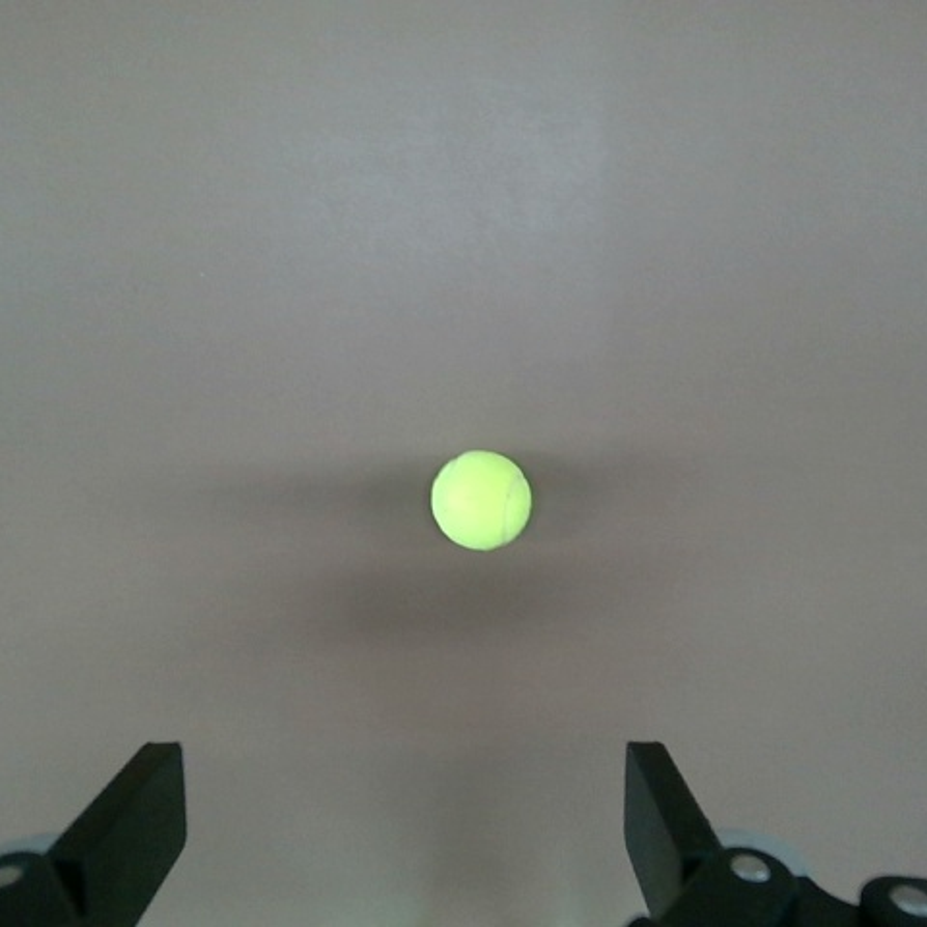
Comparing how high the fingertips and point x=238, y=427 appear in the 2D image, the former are lower.
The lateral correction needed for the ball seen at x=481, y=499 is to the right.
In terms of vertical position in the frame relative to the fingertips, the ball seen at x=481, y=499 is further up.
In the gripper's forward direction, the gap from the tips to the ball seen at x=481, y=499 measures 32 centimetres.
